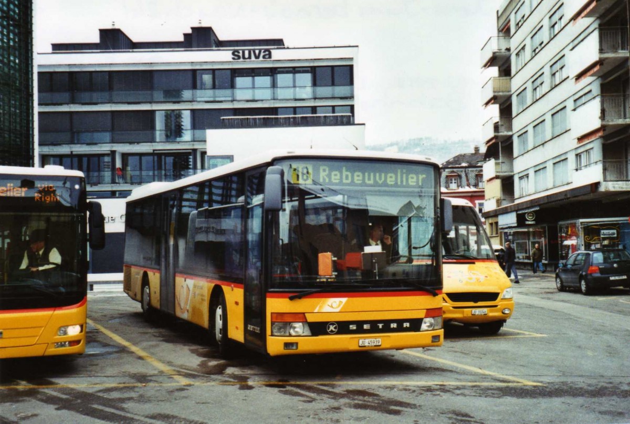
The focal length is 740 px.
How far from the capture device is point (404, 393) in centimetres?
784

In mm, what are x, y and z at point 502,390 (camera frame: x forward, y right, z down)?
(8016, 2027, 1930)

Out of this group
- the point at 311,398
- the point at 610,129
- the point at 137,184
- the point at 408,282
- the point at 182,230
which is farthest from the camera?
the point at 137,184

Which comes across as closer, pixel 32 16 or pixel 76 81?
pixel 32 16

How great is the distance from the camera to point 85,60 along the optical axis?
53.2 m

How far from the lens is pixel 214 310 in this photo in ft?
35.9

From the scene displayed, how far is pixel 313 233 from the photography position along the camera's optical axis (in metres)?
8.64

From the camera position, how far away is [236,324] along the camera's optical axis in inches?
384

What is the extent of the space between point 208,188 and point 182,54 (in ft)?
145

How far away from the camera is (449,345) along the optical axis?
1190cm

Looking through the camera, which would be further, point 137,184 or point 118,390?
point 137,184

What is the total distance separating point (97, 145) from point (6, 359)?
44.7 metres

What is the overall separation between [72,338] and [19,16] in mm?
22710

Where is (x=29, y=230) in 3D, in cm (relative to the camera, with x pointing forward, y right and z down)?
(912, -351, 22)

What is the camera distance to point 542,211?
4534 cm

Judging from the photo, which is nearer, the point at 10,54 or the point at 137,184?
the point at 10,54

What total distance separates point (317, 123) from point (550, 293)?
2519 cm

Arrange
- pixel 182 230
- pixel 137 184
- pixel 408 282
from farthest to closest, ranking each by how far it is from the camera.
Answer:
pixel 137 184 > pixel 182 230 > pixel 408 282

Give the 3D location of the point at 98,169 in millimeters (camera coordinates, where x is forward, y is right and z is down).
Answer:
(53844, -15751, -3112)

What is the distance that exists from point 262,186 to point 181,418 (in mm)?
3241

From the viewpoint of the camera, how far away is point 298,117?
4869 cm

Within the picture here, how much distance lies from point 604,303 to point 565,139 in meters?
22.0

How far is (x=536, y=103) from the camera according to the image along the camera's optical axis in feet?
152
